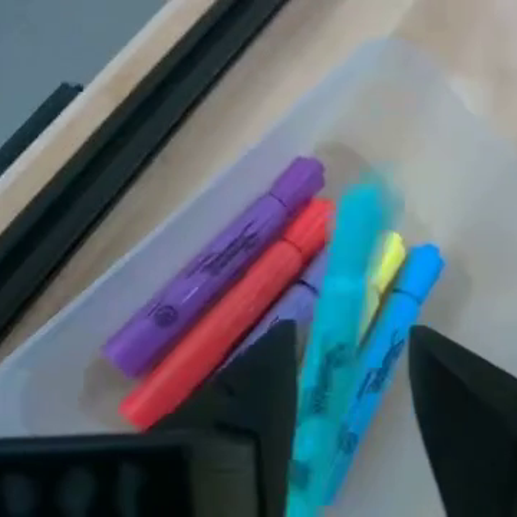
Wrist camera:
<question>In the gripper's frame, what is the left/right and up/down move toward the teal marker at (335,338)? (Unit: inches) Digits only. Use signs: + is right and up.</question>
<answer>(-0.1, -1.2)</answer>
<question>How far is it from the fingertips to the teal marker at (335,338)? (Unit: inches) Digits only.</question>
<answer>2.7</answer>
